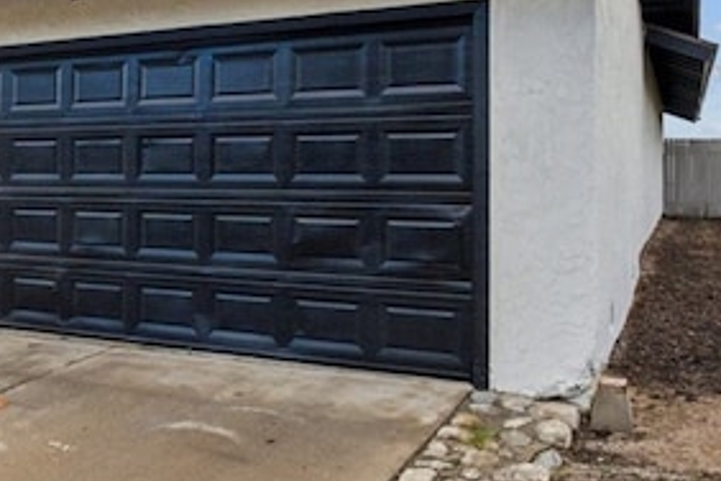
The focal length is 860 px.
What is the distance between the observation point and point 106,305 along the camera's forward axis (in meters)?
6.65

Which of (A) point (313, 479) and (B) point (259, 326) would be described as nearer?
(A) point (313, 479)

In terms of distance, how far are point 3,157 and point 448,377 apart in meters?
4.05

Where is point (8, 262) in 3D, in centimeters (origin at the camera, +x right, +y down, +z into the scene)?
(-299, 19, 697)

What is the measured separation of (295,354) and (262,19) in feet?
7.69

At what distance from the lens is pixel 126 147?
647 centimetres

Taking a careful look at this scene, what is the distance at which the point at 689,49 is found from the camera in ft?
33.1

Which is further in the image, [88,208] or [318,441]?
[88,208]

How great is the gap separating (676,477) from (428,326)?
1.74 metres

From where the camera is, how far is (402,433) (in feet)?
15.5

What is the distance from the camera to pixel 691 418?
18.2ft

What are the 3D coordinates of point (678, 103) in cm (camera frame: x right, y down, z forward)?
(562, -251, 1708)

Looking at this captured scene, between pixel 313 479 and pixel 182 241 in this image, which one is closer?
pixel 313 479

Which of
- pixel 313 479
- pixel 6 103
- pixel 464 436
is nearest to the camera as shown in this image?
pixel 313 479

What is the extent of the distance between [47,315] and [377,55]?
11.3ft

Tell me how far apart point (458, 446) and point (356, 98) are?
7.80 ft

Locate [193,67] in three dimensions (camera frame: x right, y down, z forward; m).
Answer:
(-1.24, -1.28, 6.25)

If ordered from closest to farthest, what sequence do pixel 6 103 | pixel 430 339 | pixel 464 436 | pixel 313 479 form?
1. pixel 313 479
2. pixel 464 436
3. pixel 430 339
4. pixel 6 103

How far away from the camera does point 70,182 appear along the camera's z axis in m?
6.69

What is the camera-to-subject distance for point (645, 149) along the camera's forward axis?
1308 centimetres

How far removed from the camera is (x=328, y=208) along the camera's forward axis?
5.93 m

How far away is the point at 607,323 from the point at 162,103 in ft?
11.3

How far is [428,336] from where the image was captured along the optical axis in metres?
5.80
